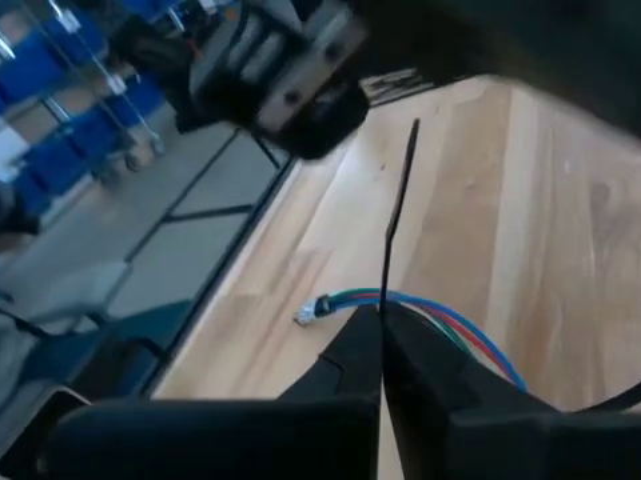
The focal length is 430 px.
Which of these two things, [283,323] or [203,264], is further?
[203,264]

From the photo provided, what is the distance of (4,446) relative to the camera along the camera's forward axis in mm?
195

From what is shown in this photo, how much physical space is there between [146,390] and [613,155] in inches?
11.69

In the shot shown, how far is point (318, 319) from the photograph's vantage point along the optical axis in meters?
0.239

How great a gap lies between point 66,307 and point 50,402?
0.553 metres

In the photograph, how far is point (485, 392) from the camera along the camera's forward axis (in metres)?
0.061

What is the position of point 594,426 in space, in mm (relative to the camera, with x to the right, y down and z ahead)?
(23, 15, 35)

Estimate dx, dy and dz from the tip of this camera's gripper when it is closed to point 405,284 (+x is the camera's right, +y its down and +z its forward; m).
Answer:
(0.030, 0.004, 0.120)

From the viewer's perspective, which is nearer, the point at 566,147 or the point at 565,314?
the point at 565,314

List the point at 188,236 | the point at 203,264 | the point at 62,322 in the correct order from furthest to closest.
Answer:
1. the point at 188,236
2. the point at 203,264
3. the point at 62,322

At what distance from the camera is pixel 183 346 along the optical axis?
27.7cm

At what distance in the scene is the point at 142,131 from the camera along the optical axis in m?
3.354

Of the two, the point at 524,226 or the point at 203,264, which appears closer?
the point at 524,226

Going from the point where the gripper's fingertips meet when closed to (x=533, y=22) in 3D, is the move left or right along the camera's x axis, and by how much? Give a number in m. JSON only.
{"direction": "right", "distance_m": 0.022}

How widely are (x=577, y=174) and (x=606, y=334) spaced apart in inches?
4.05

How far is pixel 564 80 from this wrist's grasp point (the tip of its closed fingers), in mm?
65

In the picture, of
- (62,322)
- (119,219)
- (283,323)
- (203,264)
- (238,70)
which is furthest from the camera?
(119,219)

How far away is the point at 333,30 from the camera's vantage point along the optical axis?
0.426 ft

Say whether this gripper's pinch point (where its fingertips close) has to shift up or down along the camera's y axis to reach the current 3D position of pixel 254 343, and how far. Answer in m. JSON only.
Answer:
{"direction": "down", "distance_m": 0.040}

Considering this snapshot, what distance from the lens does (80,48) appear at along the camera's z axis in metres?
2.959

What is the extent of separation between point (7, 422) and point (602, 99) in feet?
0.843

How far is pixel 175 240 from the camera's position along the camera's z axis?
2.207 meters

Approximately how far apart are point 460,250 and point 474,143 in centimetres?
10.0

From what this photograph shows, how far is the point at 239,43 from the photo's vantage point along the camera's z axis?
12.6cm

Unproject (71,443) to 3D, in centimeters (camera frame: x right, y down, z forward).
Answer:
(-2.1, 1.7, 3.7)

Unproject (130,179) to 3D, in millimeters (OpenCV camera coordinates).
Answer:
(-1428, -456, 3307)

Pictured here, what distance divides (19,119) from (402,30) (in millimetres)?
3541
